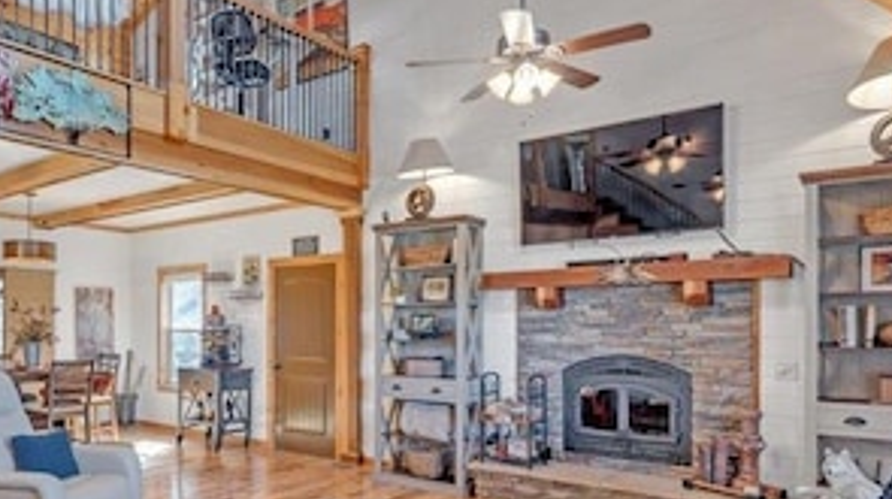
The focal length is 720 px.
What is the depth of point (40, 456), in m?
3.65
